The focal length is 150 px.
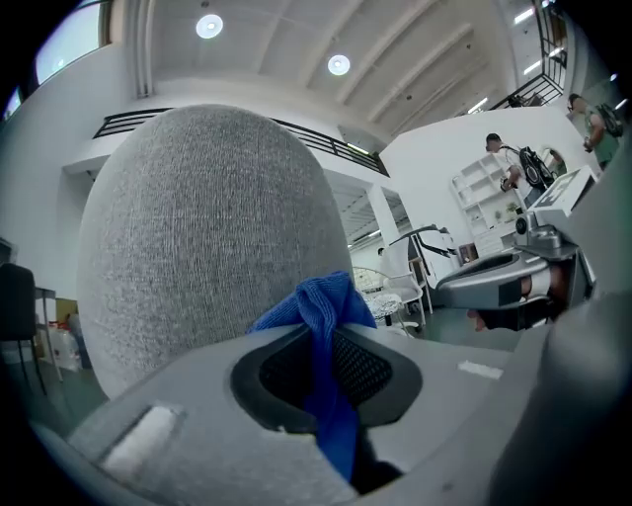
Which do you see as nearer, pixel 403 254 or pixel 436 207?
pixel 403 254

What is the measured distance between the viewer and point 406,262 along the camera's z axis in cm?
114.7

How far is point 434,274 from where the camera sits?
1.572 metres

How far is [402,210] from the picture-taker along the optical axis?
4.724m

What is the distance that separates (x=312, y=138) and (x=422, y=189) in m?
2.563

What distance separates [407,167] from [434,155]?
0.683 metres

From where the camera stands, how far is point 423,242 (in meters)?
1.693

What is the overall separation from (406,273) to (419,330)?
576mm

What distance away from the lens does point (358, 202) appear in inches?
146.58

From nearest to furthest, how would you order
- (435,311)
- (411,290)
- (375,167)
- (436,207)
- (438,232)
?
(411,290) → (435,311) → (438,232) → (436,207) → (375,167)

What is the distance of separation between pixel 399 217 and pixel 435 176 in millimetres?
2991

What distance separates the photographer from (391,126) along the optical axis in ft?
16.086

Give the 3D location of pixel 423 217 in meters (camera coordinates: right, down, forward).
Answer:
(2.249, -0.708, 2.793)

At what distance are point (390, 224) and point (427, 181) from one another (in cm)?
140.7

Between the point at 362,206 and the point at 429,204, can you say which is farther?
the point at 362,206

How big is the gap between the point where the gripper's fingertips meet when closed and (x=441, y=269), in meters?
2.074

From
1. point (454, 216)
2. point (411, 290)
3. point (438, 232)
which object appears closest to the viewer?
point (411, 290)

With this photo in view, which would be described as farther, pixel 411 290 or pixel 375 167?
pixel 375 167

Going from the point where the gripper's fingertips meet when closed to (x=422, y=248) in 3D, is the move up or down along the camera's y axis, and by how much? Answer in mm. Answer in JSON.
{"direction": "up", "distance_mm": 82}

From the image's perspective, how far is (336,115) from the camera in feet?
11.757

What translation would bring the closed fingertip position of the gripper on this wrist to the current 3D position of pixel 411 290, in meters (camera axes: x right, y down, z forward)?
(0.747, 0.267, 0.972)

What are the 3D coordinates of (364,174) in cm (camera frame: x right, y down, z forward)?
(91.8, -151.6, 270.2)

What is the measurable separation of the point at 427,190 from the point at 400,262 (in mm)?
2548

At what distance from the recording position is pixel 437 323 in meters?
1.105

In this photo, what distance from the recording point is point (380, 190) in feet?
9.321

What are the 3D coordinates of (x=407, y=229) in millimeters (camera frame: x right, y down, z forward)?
(3528, -836, 5398)
